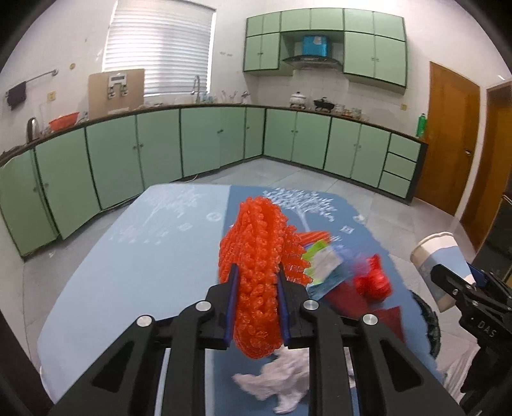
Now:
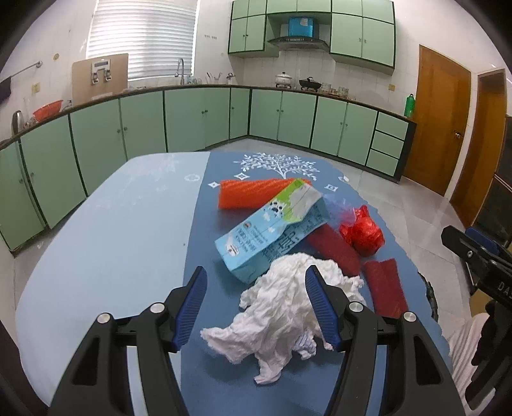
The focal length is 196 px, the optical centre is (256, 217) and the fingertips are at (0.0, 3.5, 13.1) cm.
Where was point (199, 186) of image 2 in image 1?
[222, 228]
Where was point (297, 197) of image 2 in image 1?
[319, 259]
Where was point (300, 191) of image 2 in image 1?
[321, 253]
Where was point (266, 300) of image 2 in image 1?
[291, 355]
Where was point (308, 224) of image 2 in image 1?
[328, 284]
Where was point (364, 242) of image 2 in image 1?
[374, 293]
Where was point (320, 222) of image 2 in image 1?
[338, 281]
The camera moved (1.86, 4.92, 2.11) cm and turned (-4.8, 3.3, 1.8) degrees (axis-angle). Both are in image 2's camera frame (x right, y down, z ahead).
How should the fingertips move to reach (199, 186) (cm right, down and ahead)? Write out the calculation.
Same point in image 1: (222, 228)
Lens distortion: small
Corrected for the turn = (222, 228) rotated by (4.8, -3.3, -1.8) degrees = (210, 213)
Parallax in y = 213 - 186 = 27 px
Pixels from centre = 213 - 217 = -4 px
Depth = (focal length × move down - pixels from centre × move ahead) / parallax = (196 × 4.92 - (-4) × 2.11) / 27 = (964.32 - (-8.44)) / 27 = 972.76 / 27 = 36.0 cm
Right of the camera ≈ -10.8 cm
Down from the camera ≈ -5.9 cm
From the fingertips = (right, down, depth) - fingertips = (-10.8, -5.9, 36.0) - (0.0, 3.5, 13.1) = (-10.8, -9.4, 22.9) cm
Between the fingers? no
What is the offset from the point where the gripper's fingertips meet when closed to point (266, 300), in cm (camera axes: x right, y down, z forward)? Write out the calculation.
Same point in image 1: (291, 355)
Lens distortion: too large to triangulate
Estimated depth ≈ 12.8 cm
Right of the camera ≈ 0.7 cm
Down from the camera ≈ 5.7 cm
From the fingertips = (right, down, depth) - fingertips = (0.7, 5.7, 12.8) - (0.0, 3.5, 13.1) = (0.7, 2.2, -0.3) cm
Between the fingers? no
